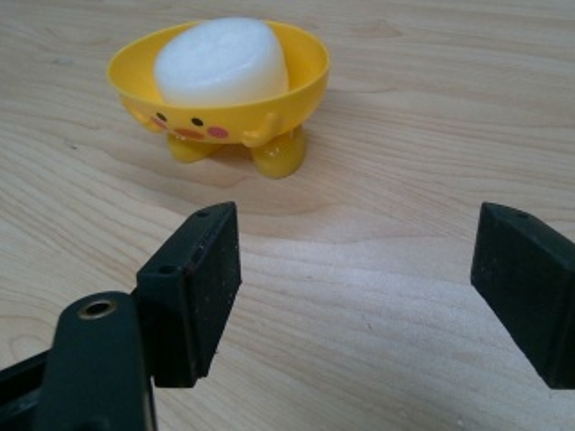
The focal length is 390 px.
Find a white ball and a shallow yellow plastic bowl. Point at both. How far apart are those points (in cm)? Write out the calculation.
White ball: at (220, 63), depth ~ 18.1 cm
Shallow yellow plastic bowl: at (259, 124), depth ~ 18.2 cm
Difference across the image ~ 3.4 cm
Depth difference = 18.2 - 18.1 = 0.1 cm
Straight-line distance = sqrt(difference across the image**2 + depth difference**2) = sqrt(3.4**2 + 0.1**2) = 3.4 cm
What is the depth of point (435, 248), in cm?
17.9
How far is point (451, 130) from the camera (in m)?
0.221
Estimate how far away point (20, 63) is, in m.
0.354
